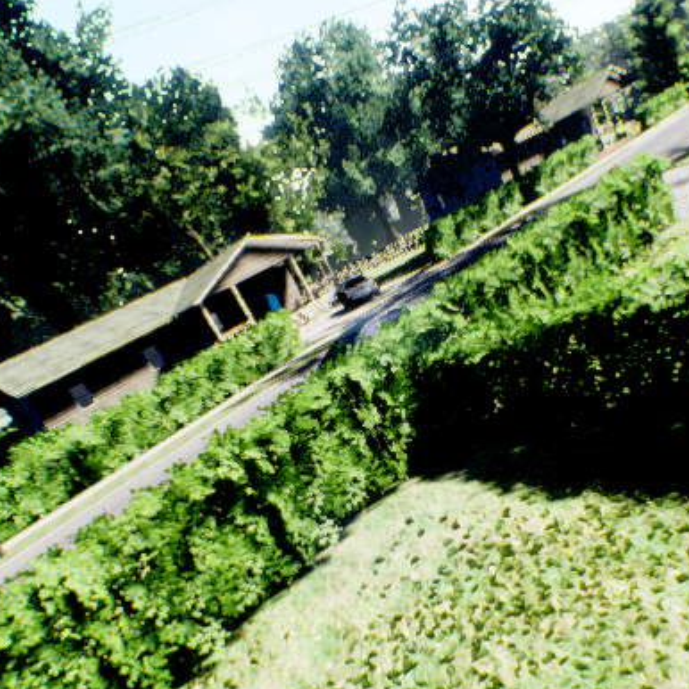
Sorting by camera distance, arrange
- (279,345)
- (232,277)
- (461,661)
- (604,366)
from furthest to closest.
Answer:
(232,277) > (279,345) > (604,366) > (461,661)

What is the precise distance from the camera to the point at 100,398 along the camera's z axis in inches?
1459

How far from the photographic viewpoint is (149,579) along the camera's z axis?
622 cm

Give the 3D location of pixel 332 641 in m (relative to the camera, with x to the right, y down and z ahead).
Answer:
(-0.12, 3.19, 5.78)

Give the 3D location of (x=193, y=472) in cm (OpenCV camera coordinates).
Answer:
(-193, 169, 747)

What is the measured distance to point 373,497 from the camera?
28.5 feet

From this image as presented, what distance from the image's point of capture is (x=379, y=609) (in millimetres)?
5897

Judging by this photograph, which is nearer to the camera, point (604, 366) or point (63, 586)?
point (63, 586)

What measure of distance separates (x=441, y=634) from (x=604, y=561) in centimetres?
166

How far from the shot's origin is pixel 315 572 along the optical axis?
740cm

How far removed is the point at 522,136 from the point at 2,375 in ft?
156

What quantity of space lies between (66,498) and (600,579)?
21270 mm

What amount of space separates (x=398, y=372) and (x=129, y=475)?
14412 millimetres

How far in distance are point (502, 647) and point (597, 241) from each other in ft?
34.5

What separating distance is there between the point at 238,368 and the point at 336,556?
62.9 ft

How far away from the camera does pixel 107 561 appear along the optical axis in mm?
6198

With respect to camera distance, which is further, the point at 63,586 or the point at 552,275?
the point at 552,275

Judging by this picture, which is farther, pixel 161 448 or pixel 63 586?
pixel 161 448

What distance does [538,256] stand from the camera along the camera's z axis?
1138 centimetres

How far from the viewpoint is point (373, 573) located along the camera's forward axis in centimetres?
661

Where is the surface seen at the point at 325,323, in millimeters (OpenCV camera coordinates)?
(-980, -1034, 35065)

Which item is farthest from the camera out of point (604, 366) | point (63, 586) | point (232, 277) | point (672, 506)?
point (232, 277)

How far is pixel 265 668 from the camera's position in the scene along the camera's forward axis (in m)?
5.94
